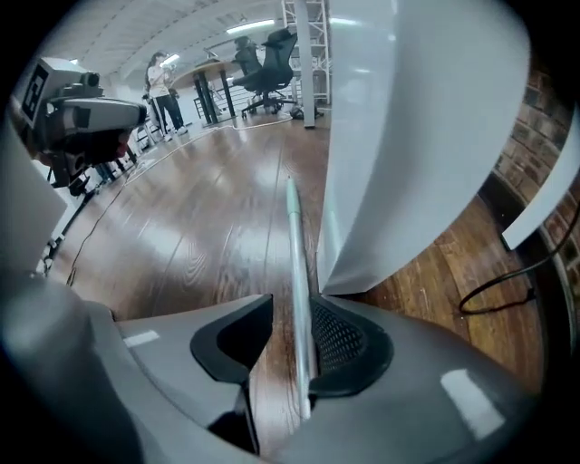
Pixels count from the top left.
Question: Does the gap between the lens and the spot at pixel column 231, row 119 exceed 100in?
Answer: Nope

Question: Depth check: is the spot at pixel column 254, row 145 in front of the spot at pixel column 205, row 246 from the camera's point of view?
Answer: Nope

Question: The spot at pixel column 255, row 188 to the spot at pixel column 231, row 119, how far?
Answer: From the spot at pixel column 255, row 188 to the spot at pixel column 231, row 119 it is 70.7in.

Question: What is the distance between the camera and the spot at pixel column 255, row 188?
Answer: The camera depth at the spot at pixel column 255, row 188 is 10.9in.

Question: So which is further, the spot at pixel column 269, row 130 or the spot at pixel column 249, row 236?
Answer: In terms of distance to the camera, between the spot at pixel column 269, row 130 and the spot at pixel column 249, row 236 the larger belongs to the spot at pixel column 269, row 130.

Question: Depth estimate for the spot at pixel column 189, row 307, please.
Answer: From the viewpoint of this photo, the spot at pixel column 189, row 307 is 5.4in away.

